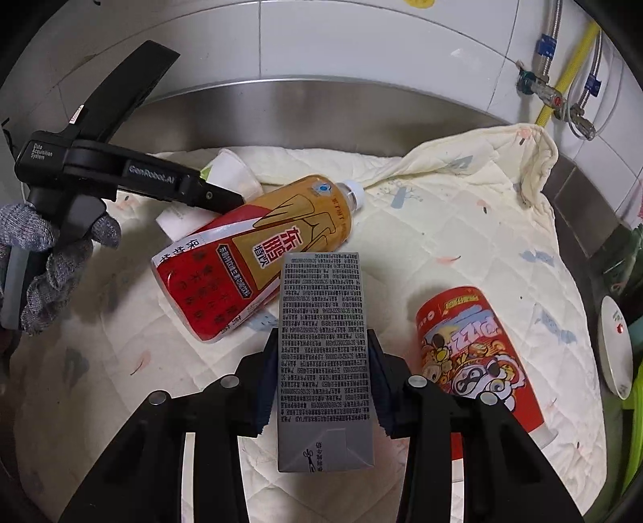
the steel wall at pixel (x=322, y=105) vs the amber drink bottle at pixel (x=257, y=258) farther = the steel wall
the cloth at pixel (x=462, y=225)-the red snack cup at pixel (x=470, y=350) closer to camera = the red snack cup
depth of the surface at (x=125, y=221) = 9 inches
